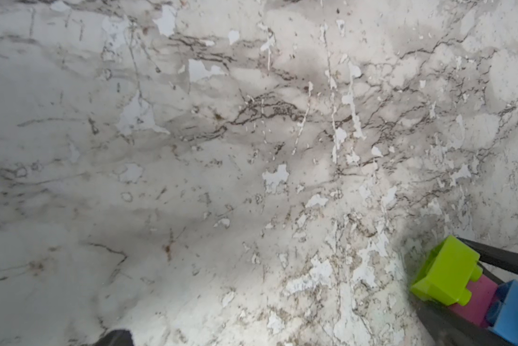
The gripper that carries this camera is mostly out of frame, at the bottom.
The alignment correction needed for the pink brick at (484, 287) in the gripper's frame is 0.117 meters to the right and 0.052 meters down.
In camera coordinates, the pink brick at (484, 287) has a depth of 0.181 meters.
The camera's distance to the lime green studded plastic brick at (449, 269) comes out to 0.179 meters.
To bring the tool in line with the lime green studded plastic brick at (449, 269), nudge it right.
